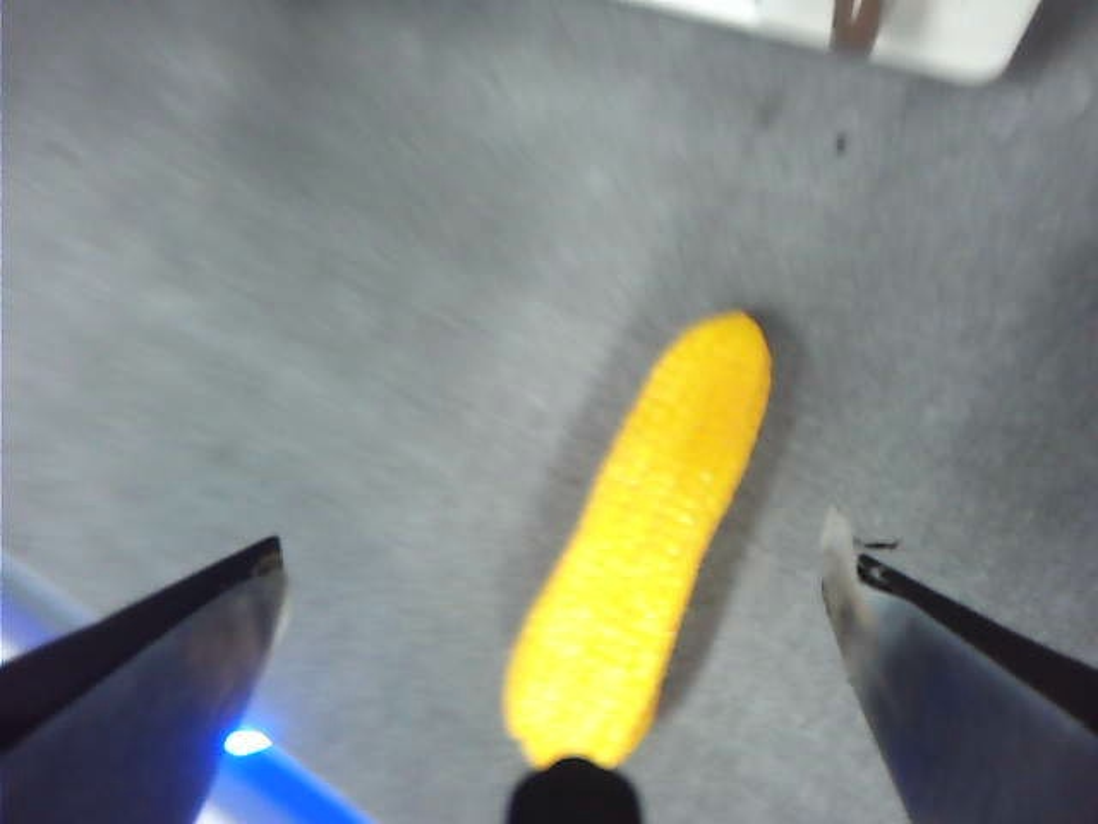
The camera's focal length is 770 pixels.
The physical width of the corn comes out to 3.5 cm.
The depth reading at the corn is 20.3 cm.
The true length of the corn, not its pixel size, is 13.1 cm.
